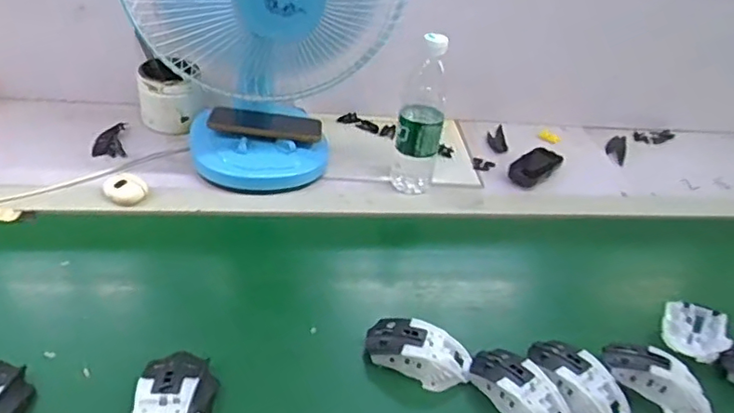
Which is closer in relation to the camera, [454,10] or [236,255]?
[236,255]

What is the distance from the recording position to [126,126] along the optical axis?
899mm

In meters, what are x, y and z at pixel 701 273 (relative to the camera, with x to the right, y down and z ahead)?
(0.638, 0.127, 1.088)

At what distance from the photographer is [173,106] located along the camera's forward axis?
34.65 inches

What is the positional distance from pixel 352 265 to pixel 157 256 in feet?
0.82

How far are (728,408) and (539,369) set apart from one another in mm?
234

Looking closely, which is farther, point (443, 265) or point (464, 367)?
point (443, 265)

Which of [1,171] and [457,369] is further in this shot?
[1,171]

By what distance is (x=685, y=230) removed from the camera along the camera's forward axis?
3.227 feet

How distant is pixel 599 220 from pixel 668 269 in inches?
8.53

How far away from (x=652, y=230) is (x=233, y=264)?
0.71 metres

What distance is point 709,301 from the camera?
1.15 metres

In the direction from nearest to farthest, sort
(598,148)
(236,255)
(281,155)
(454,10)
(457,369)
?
(457,369) → (236,255) → (281,155) → (598,148) → (454,10)

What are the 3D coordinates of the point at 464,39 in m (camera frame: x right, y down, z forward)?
(0.272, -0.466, 1.598)

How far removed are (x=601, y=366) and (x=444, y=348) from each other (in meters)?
0.17

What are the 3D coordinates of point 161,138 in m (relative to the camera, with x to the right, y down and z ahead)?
(-0.325, -0.108, 0.906)

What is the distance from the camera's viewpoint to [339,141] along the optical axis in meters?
0.92

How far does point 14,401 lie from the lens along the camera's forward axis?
20.34 inches

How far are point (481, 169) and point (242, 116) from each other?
15.78 inches

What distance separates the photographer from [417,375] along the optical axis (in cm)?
60.4

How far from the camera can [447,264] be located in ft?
2.50

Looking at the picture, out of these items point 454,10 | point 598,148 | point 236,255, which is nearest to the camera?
point 236,255

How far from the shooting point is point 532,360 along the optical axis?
619 mm
